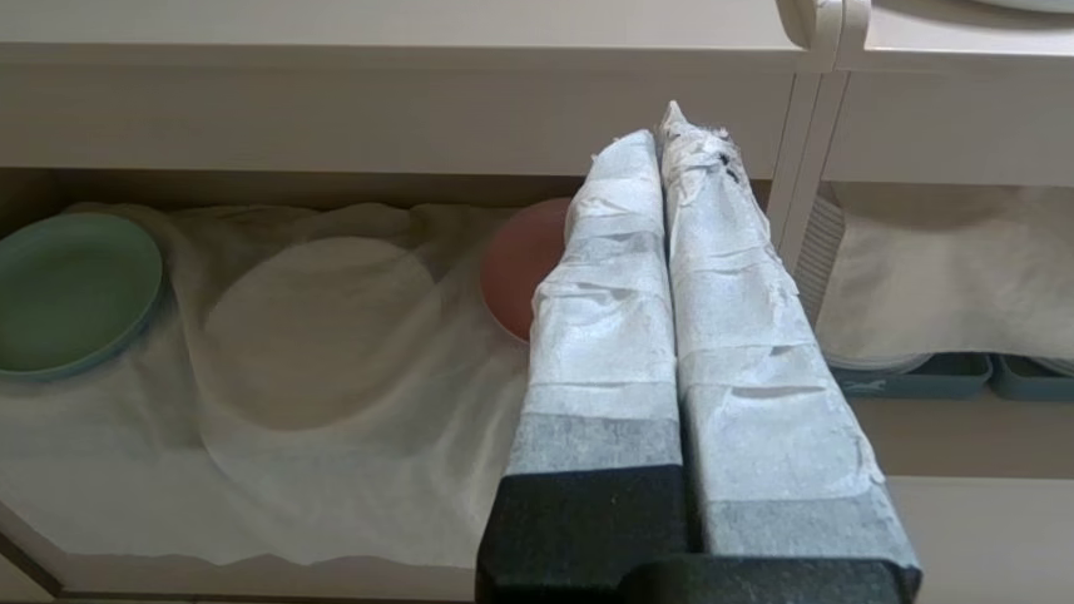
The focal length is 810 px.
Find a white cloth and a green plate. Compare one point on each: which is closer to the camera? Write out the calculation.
White cloth: pixel (292, 431), depth ≈ 73.0 cm
Green plate: pixel (58, 293), depth ≈ 82.4 cm
Depths: 73.0 < 82.4
Closer to the camera: white cloth
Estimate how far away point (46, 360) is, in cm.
77.0
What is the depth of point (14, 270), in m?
0.84
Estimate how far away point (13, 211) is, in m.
0.91
